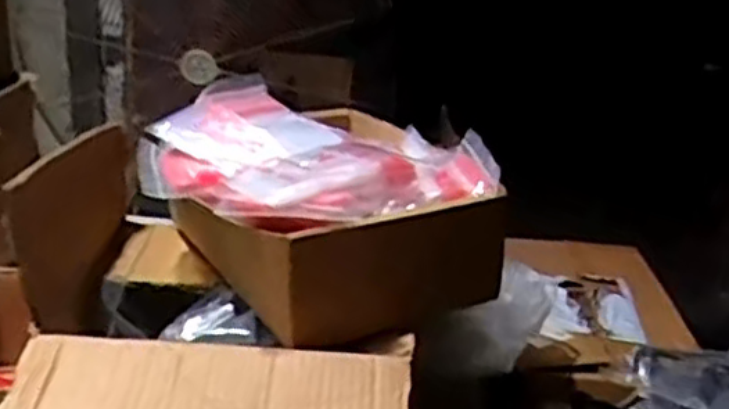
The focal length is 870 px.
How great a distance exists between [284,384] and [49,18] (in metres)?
1.809

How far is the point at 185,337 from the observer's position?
27.90 inches

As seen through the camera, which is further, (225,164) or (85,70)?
(85,70)

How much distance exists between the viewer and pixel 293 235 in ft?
2.133

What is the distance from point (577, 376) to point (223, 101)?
2.234 ft

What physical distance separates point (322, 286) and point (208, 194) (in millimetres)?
133

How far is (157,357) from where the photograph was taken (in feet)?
2.183

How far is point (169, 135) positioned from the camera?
0.780 metres

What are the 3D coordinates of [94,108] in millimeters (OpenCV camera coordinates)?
(-693, -246, 2286)

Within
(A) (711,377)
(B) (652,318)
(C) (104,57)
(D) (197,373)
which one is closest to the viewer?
(D) (197,373)

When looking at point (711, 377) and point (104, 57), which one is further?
point (104, 57)

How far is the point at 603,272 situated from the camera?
166.6cm

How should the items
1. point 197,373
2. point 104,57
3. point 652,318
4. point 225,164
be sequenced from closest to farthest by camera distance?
1. point 197,373
2. point 225,164
3. point 652,318
4. point 104,57

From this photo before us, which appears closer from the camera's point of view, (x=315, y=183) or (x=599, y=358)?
(x=315, y=183)

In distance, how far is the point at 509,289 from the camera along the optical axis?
1144 millimetres

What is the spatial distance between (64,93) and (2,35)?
3.432 feet

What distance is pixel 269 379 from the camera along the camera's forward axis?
25.51 inches

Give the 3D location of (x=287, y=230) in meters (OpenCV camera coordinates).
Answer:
(-0.057, 0.020, 0.652)

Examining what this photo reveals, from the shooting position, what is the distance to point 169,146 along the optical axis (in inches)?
30.63

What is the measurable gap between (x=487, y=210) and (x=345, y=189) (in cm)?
12.8

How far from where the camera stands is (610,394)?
114.5cm

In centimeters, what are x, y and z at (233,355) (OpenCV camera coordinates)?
(-9.9, 11.5, 66.3)

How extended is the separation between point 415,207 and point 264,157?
0.139 m
